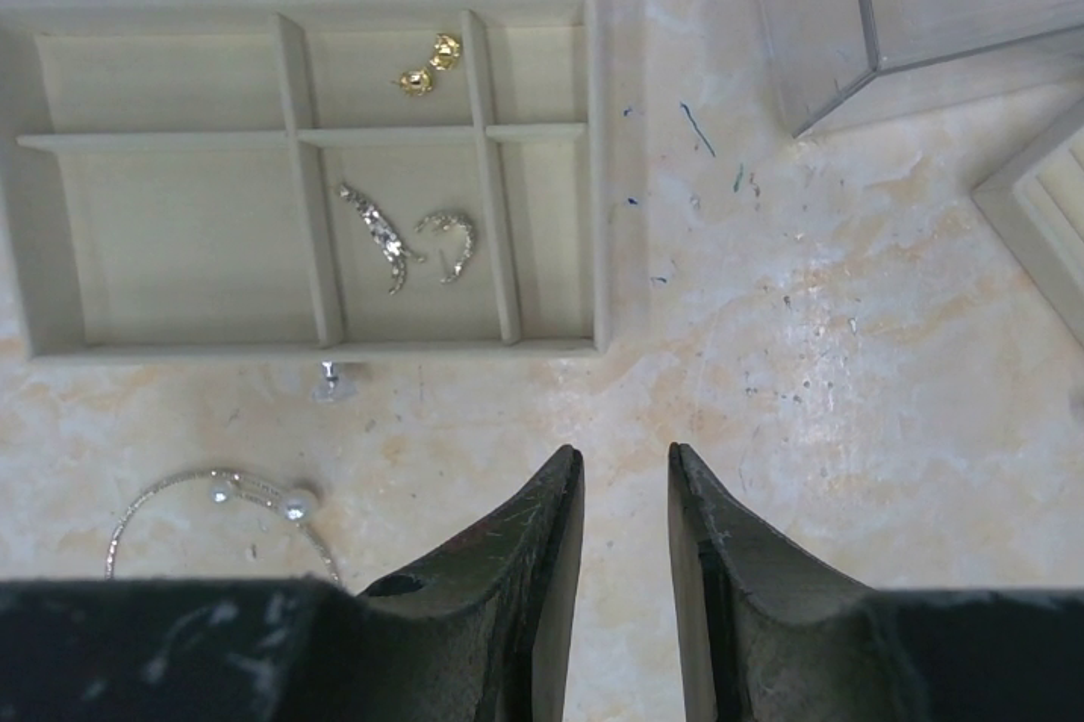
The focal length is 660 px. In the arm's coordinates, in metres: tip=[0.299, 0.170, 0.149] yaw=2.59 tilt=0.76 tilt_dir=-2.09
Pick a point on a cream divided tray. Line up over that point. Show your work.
Cream divided tray: pixel (194, 114)
Spot straight below the gripper: (638, 380)
Offset right in the image ≈ -0.183 m
Offset up in the image ≈ 0.108 m
Image right, in the arm's axes = (cos(yaw), sin(yaw)) = (cos(2.59), sin(2.59)) = (-0.852, 0.524)
Image up, in the arm's axes = (-sin(yaw), cos(yaw)) = (-0.524, -0.852)
Move = offset right · image right + offset up · image up = -0.183 · (-0.852, 0.524) + 0.108 · (-0.524, -0.852) = (0.099, -0.188) m
New position = tip + move = (0.299, 0.170) + (0.099, -0.188) = (0.398, -0.018) m
Length of the move = √(0.099² + (-0.188)²) = 0.212 m
Lined up before the move (within 0.02 m)? 0.212 ≥ 0.02, so no
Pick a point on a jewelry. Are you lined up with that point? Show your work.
Jewelry: pixel (233, 485)
Spot straight below the gripper: (638, 380)
Offset right in the image ≈ -0.182 m
Offset up in the image ≈ -0.050 m
Image right, in the arm's axes = (cos(yaw), sin(yaw)) = (cos(2.59), sin(2.59)) = (-0.852, 0.524)
Image up, in the arm's axes = (-sin(yaw), cos(yaw)) = (-0.524, -0.852)
Move = offset right · image right + offset up · image up = -0.182 · (-0.852, 0.524) + (-0.050) · (-0.524, -0.852) = (0.181, -0.053) m
New position = tip + move = (0.299, 0.170) + (0.181, -0.053) = (0.480, 0.117) m
Length of the move = √(0.181² + (-0.053)²) = 0.189 m
Lined up (within 0.02 m)? 0.189 ≥ 0.02, so no
